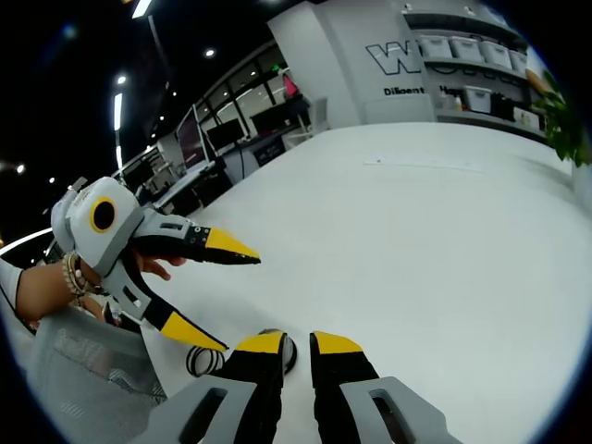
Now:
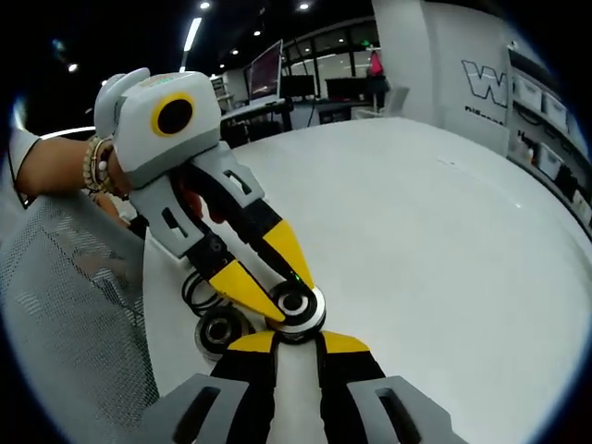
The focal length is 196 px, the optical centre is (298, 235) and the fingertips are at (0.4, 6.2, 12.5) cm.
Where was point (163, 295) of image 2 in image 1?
[174, 376]
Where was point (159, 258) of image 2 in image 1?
[159, 346]
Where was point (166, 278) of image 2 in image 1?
[171, 361]
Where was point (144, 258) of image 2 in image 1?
[147, 349]
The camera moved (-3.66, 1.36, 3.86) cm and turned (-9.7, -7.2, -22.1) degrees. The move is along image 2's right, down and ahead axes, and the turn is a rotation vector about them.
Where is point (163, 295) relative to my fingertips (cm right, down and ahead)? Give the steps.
In image 1: (174, 376)
Lens distortion: too large to triangulate
Depth ≈ 15.6 cm
Right of the camera ≈ -13.5 cm
Down from the camera ≈ 6.0 cm
From the fingertips = (right, down, depth) − fingertips = (-13.5, 6.0, 15.6) − (0.4, 6.2, 12.5) = (-13.9, -0.2, 3.1) cm
If I closed now, would that point be between the fingertips? no
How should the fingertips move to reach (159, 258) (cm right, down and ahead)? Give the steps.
In image 1: (159, 346)
Lens distortion: too large to triangulate
Depth ≈ 19.7 cm
Right of the camera ≈ -17.1 cm
Down from the camera ≈ 2.8 cm
From the fingertips = (right, down, depth) − fingertips = (-17.1, 2.8, 19.7) − (0.4, 6.2, 12.5) = (-17.5, -3.4, 7.2) cm
If I closed now, would that point be between the fingertips? no
